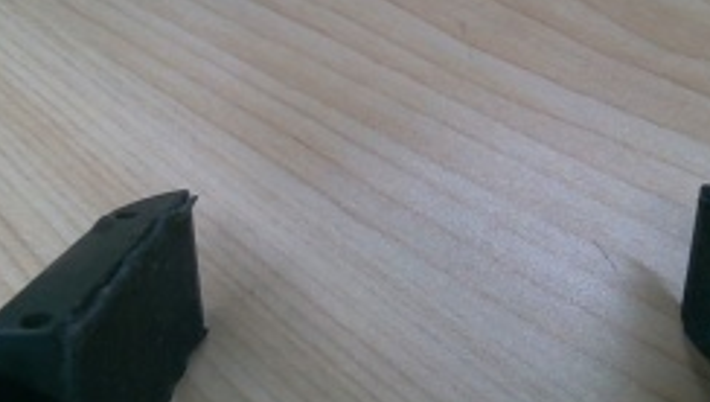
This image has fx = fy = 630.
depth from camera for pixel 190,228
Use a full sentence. In camera coordinates, pixel 190,228 has a depth of 8.6 cm.
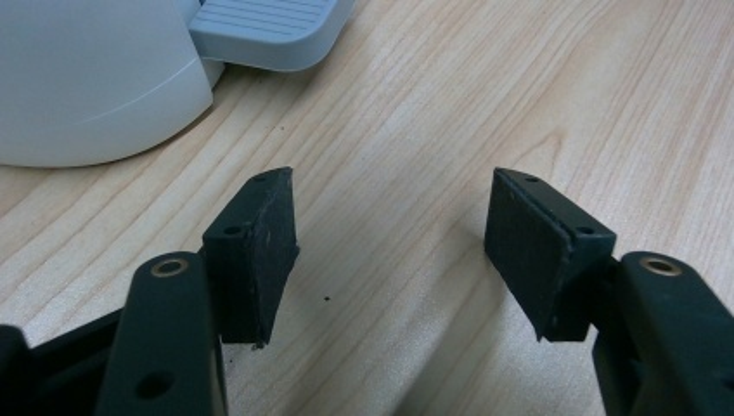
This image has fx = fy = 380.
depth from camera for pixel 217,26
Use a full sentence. In camera coordinates, pixel 217,26 has a depth of 10.4 cm.
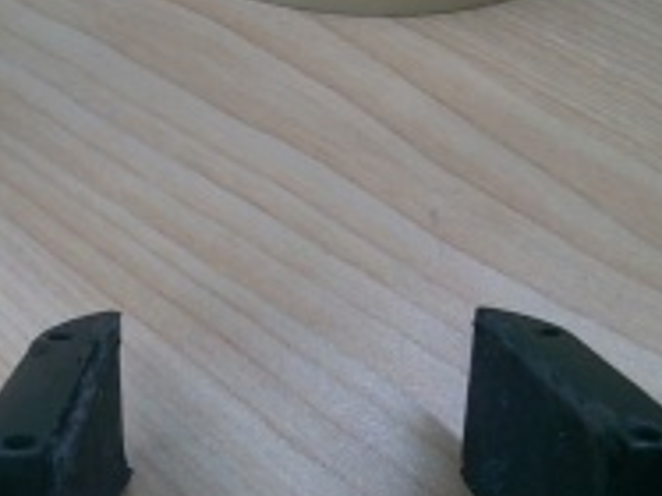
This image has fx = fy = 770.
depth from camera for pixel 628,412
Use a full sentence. In camera coordinates, pixel 628,412 has a depth of 7.1 cm.
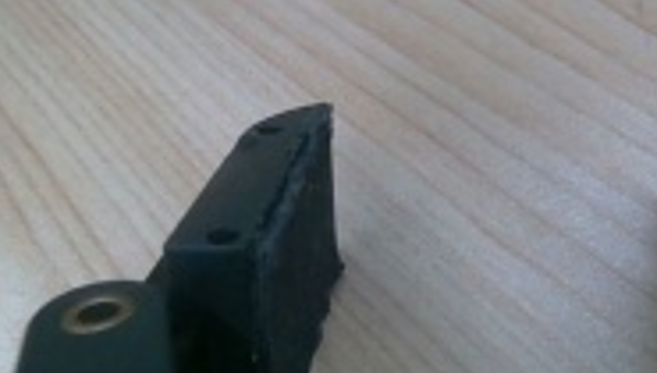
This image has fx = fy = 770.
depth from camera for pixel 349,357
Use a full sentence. In camera coordinates, pixel 349,357 has a depth of 10.4 cm.
